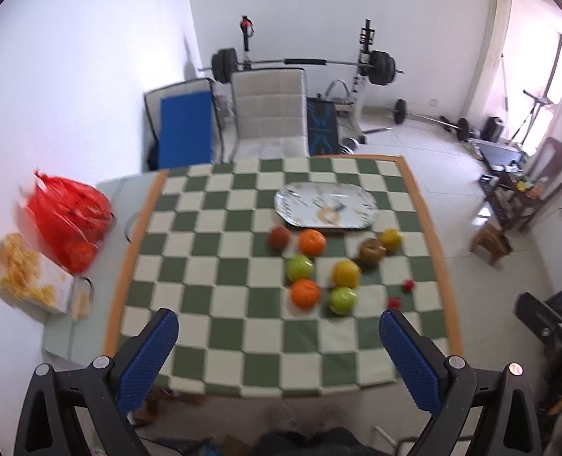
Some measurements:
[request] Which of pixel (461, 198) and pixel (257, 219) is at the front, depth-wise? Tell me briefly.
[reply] Pixel (257, 219), it seems.
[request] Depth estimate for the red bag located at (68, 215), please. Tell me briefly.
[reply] About 50.9 cm.
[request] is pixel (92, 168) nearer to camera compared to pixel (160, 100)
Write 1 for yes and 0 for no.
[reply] 1
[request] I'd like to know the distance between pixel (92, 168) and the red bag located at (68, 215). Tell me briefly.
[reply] Around 36.7 cm.
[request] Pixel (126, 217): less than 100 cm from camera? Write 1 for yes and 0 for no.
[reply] 1
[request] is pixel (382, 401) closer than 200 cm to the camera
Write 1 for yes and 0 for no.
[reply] 1
